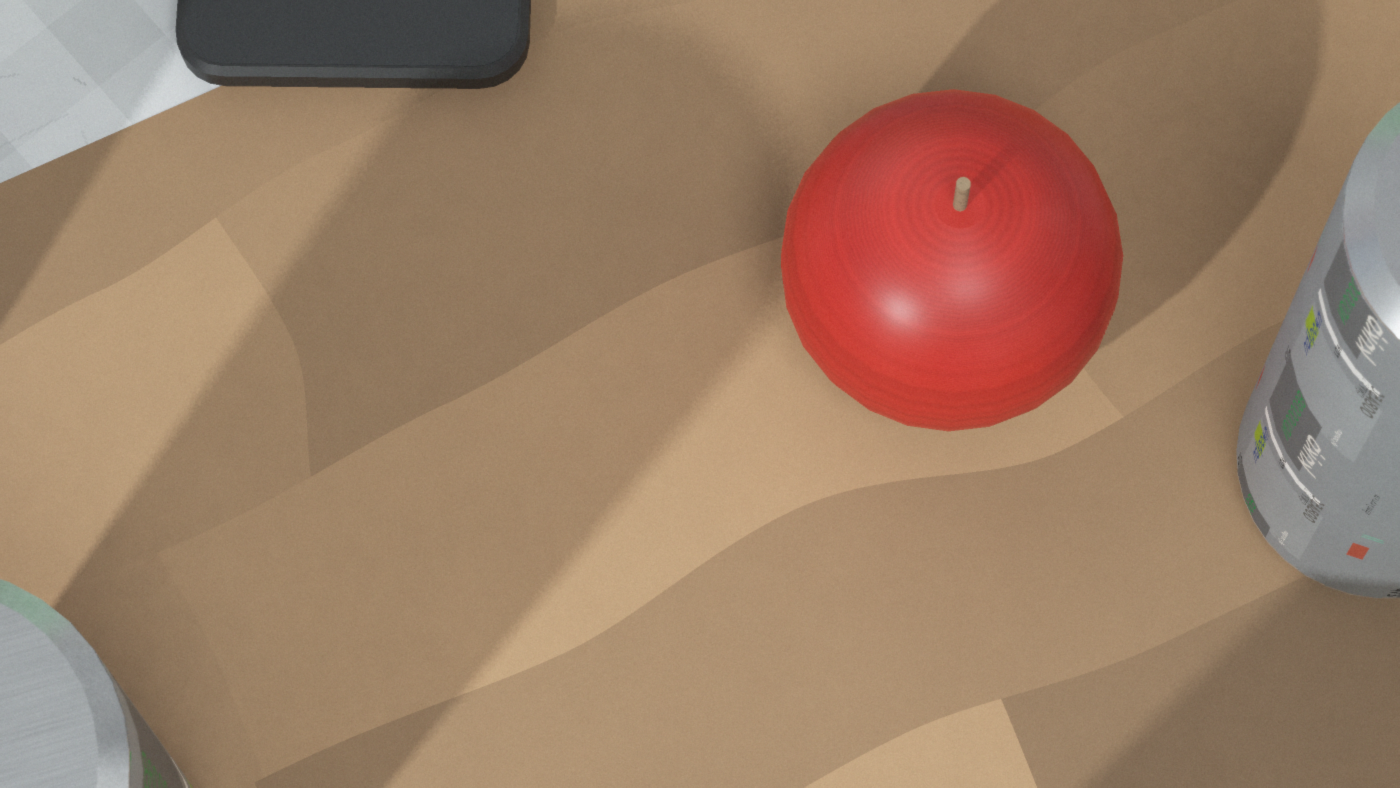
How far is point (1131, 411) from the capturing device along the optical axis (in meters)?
0.679

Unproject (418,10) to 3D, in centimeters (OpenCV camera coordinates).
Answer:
(-5.5, -7.5, 69.7)

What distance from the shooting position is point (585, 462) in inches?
26.64

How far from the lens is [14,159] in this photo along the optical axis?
69.8cm

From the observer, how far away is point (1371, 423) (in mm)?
580

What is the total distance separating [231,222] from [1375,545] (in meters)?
0.227

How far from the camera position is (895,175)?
2.080ft

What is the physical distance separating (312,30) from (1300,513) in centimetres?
21.2

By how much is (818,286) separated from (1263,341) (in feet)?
0.317

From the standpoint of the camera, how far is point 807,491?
0.674 meters

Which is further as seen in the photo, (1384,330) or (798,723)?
(798,723)

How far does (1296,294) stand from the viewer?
0.607 metres

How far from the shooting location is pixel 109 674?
54.8cm

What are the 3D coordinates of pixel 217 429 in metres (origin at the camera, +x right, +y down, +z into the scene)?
(-0.092, 0.007, 0.680)

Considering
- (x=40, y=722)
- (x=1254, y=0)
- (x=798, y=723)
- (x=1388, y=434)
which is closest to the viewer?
(x=40, y=722)

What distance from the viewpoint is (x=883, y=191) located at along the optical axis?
633mm

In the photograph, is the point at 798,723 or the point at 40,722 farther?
the point at 798,723

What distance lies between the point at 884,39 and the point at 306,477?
0.467ft

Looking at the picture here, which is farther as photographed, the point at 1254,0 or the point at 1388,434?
the point at 1254,0

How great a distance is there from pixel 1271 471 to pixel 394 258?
173 millimetres

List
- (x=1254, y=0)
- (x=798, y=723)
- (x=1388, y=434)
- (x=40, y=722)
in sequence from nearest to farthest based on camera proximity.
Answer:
(x=40, y=722) < (x=1388, y=434) < (x=798, y=723) < (x=1254, y=0)

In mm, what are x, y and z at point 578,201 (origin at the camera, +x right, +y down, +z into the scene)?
(-24, -37, 693)

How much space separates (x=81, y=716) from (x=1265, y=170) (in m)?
0.271
